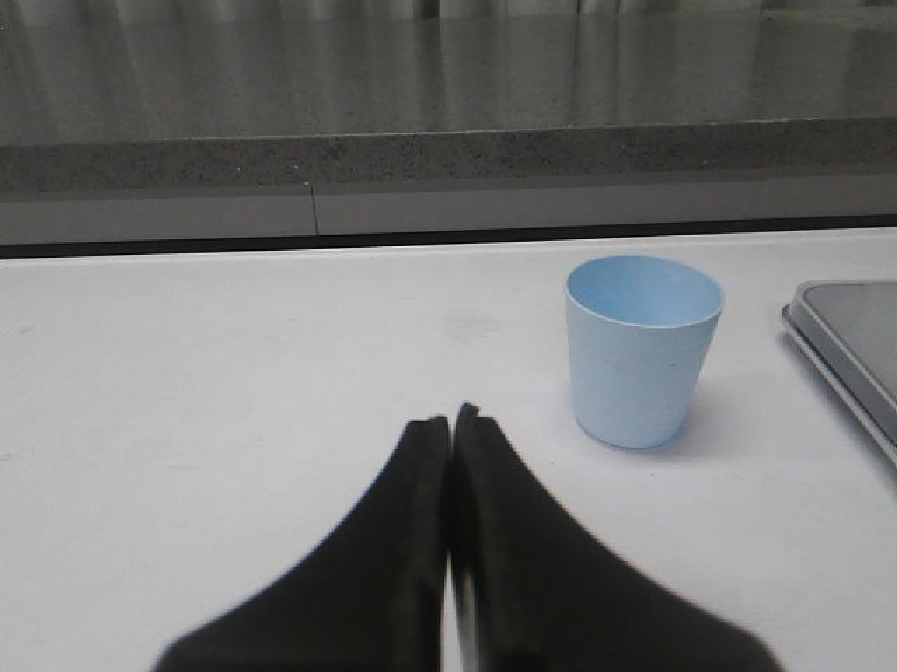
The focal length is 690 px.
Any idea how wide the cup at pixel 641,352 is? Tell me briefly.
To grasp the cup at pixel 641,352, the gripper must open about 6.6 centimeters.
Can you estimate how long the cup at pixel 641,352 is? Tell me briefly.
The true length of the cup at pixel 641,352, not its pixel size, is 10.4 centimeters.
